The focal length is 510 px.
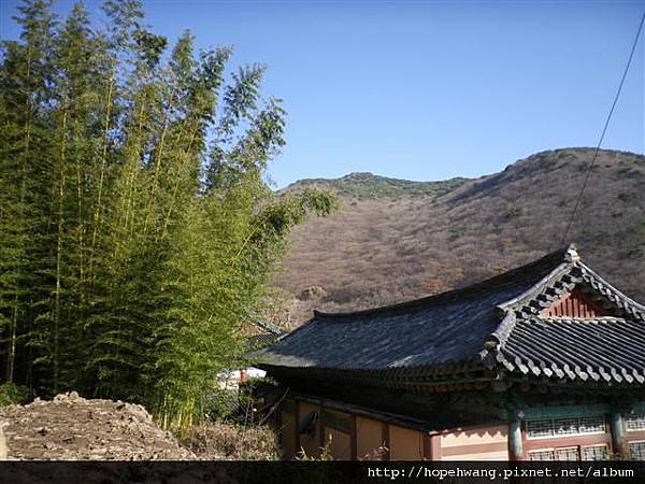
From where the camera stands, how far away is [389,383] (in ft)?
20.8

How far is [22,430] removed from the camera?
4648mm

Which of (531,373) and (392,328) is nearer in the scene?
(531,373)

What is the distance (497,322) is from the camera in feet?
19.0

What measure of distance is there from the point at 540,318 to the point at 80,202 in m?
5.71

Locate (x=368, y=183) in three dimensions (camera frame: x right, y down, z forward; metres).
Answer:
(6.63, -8.50, 74.69)

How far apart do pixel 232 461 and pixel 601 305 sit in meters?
5.00

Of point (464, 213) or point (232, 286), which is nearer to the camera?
point (232, 286)

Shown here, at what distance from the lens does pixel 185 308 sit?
5.68 m

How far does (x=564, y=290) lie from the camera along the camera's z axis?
6391mm

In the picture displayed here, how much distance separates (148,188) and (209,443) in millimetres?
3225

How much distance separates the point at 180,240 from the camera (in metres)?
5.65

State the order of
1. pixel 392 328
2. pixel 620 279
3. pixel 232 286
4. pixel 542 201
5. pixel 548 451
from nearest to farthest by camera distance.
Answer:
1. pixel 548 451
2. pixel 232 286
3. pixel 392 328
4. pixel 620 279
5. pixel 542 201

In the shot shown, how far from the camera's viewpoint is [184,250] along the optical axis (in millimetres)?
5641

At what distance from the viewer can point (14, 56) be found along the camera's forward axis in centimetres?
676

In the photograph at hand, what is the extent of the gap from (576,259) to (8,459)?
623 cm

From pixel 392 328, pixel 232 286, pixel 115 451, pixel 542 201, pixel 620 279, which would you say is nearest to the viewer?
pixel 115 451

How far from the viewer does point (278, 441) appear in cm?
935

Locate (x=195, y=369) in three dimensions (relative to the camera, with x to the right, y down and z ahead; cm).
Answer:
(-144, 144, 583)

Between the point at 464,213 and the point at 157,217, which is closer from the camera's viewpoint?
the point at 157,217

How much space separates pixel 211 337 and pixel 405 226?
4192 centimetres

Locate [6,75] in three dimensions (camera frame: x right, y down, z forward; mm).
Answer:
(-4203, -2213, 6855)

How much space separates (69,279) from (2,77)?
3.19 metres
